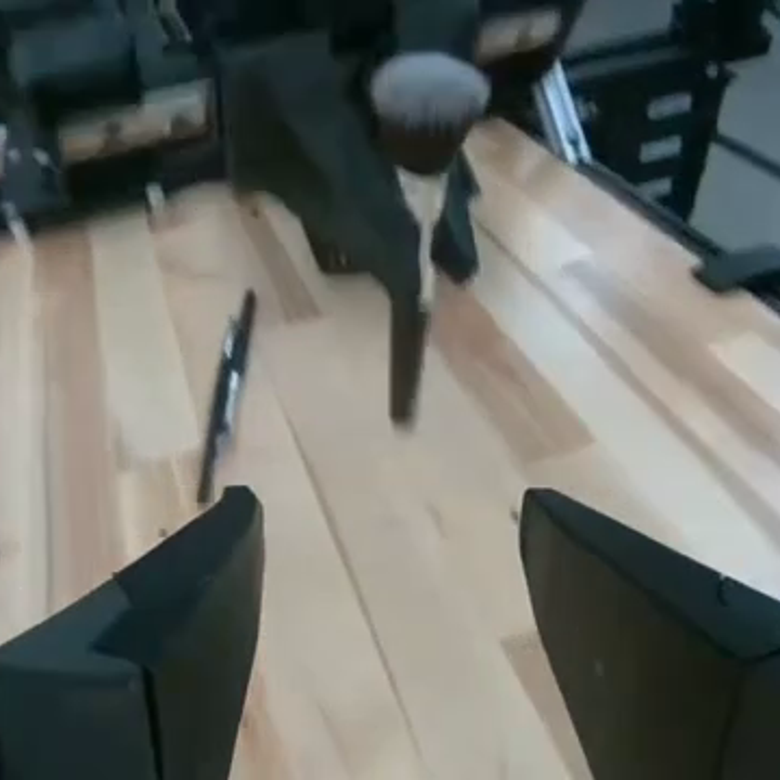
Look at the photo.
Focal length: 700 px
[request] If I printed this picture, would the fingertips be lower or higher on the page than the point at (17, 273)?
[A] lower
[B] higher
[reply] A
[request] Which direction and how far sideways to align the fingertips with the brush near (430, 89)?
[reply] 1.4cm to the right
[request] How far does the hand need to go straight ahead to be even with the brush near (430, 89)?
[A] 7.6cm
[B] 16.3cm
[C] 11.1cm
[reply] C
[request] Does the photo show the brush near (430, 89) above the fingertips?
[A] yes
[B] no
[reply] A
